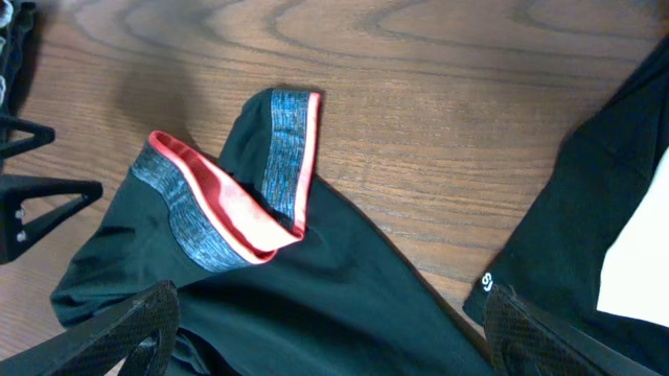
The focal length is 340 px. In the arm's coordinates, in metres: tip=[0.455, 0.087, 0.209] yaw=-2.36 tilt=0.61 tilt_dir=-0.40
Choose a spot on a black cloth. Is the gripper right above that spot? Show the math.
Black cloth: pixel (547, 264)
Going straight down, the gripper lands at: (394, 256)
Error right in the image ≈ 0.117 m
Error up in the image ≈ -0.004 m
Image right, in the arm's axes = (cos(yaw), sin(yaw)) = (cos(-2.36), sin(-2.36)) = (-0.710, -0.704)
Image up, in the arm's axes = (-sin(yaw), cos(yaw)) = (0.704, -0.710)
Move = error right · image right + error up · image up = 0.117 · (-0.710, -0.704) + (-0.004) · (0.704, -0.710) = (-0.086, -0.080) m
Goal = tip + move = (0.455, 0.087) + (-0.086, -0.080) = (0.369, 0.007) m
Length of the move = √((-0.086)² + (-0.080)²) = 0.117 m
Lined up (within 0.02 m)? 0.117 ≥ 0.02, so no
